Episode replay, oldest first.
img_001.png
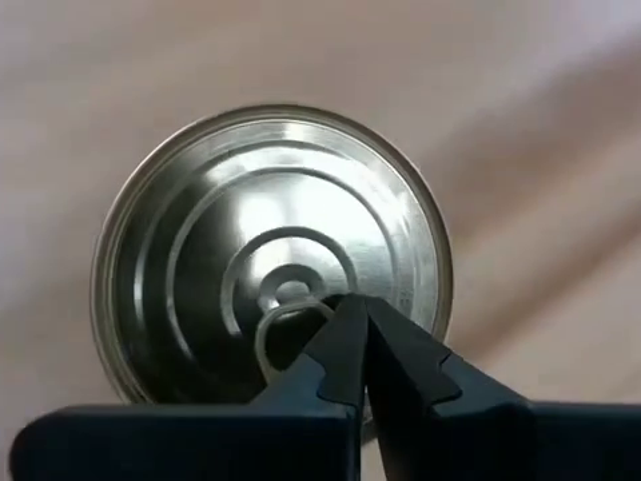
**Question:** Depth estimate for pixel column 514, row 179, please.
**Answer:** approximately 15.4 cm

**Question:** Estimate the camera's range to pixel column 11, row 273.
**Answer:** approximately 11.7 cm

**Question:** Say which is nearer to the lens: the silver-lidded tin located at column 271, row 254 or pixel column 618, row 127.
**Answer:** the silver-lidded tin located at column 271, row 254

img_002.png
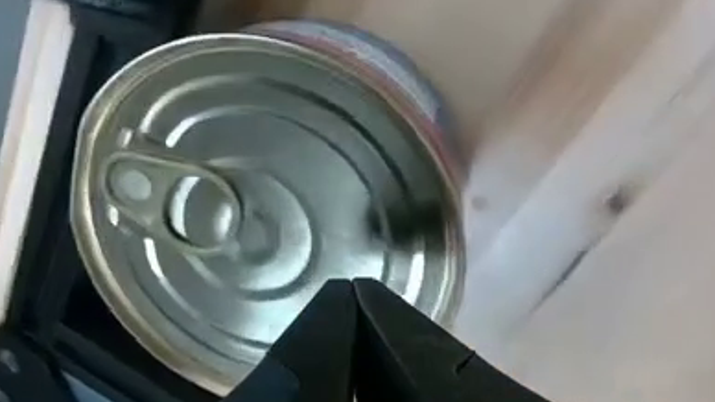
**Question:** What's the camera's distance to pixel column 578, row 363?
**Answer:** approximately 16.6 cm

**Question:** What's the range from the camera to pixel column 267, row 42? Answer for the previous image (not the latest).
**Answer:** approximately 13.1 cm

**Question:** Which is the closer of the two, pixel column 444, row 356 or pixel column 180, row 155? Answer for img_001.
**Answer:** pixel column 444, row 356

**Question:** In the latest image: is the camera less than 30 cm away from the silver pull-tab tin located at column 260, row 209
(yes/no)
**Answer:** yes

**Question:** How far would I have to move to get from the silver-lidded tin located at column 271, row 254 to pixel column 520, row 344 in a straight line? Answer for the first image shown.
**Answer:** approximately 9.4 cm

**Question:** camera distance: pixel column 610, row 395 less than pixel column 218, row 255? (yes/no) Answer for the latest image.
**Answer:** no

